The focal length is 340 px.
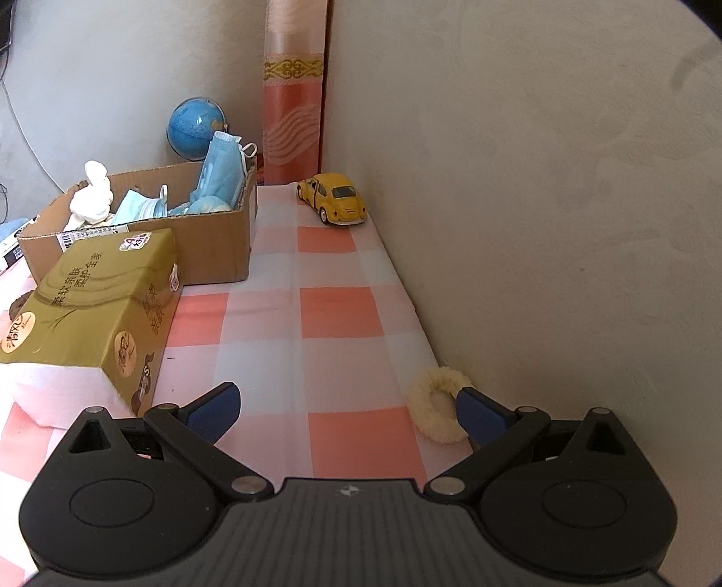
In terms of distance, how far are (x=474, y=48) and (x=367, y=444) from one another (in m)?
0.226

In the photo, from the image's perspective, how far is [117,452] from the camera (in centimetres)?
5.7

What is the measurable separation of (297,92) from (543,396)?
2.645ft

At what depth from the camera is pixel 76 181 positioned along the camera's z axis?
95.3 centimetres

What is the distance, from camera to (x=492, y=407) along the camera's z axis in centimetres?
10.1

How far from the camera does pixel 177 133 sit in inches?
32.82

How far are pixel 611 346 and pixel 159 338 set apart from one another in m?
0.231

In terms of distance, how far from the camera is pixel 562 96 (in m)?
0.092

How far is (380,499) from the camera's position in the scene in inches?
2.11

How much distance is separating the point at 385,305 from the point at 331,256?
0.080m

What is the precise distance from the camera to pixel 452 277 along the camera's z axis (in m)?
0.201

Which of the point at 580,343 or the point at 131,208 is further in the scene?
the point at 131,208

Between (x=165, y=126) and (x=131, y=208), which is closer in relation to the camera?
(x=131, y=208)

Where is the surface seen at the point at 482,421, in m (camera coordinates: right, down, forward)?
(0.045, 0.039, 0.106)

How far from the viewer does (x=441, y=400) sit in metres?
0.172

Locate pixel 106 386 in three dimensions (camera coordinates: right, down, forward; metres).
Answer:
(-0.112, 0.035, 0.121)

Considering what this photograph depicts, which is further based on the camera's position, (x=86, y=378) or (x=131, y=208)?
(x=131, y=208)

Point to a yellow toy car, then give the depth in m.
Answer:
(334, 197), 0.340 m

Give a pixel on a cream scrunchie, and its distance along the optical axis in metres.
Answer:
(431, 411), 0.167 metres
